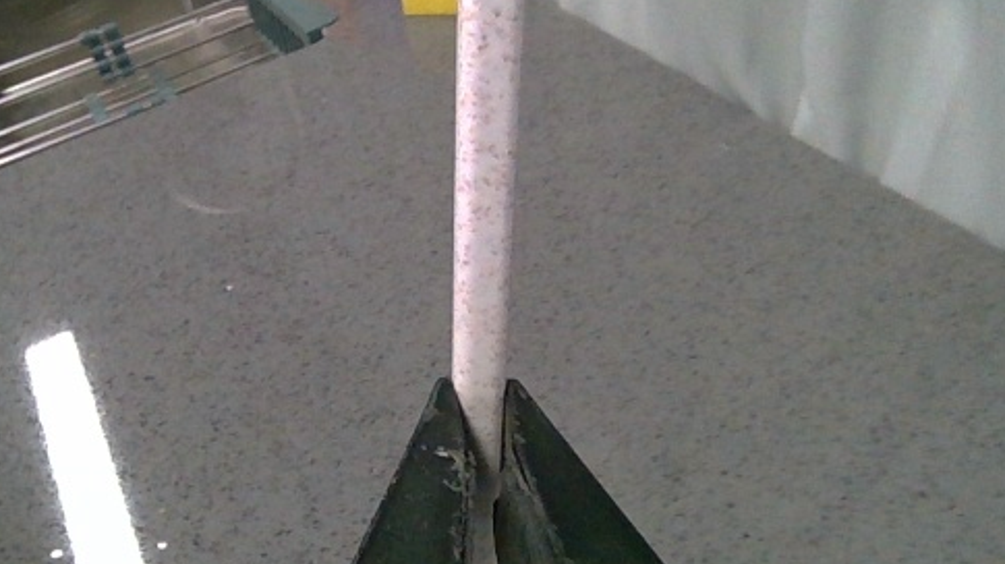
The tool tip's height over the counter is 26.4 centimeters.
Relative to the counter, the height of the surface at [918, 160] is 1.6 centimeters.
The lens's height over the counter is 34.6 centimeters.
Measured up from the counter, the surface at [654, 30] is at 1.9 centimeters.
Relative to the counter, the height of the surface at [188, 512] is 0.0 centimeters.
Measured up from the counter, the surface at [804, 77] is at 3.4 centimeters.
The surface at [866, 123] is 2.1 centimeters above the counter.
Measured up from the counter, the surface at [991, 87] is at 8.0 centimeters.
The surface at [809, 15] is 7.7 centimeters above the counter.
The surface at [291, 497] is 0.0 centimeters above the counter.
